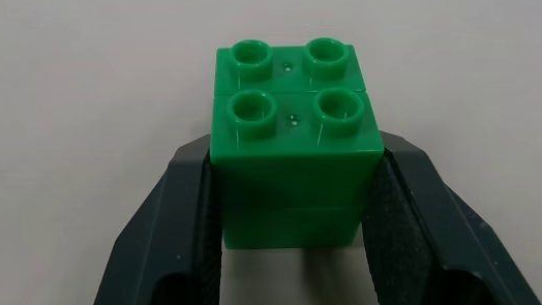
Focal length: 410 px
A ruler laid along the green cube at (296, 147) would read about 1.9in.
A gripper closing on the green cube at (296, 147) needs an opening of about 1.3in.
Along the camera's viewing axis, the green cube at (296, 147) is 3.1in out.
